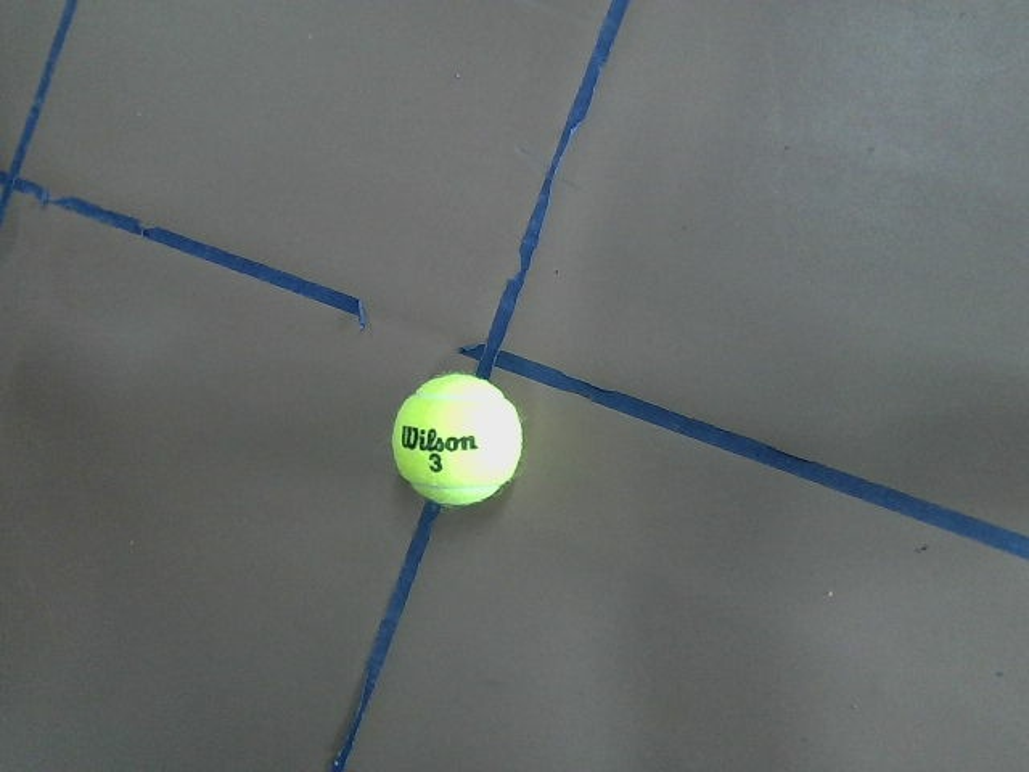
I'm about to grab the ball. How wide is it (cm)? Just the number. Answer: 6.6
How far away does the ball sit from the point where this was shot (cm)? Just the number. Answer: 36.6
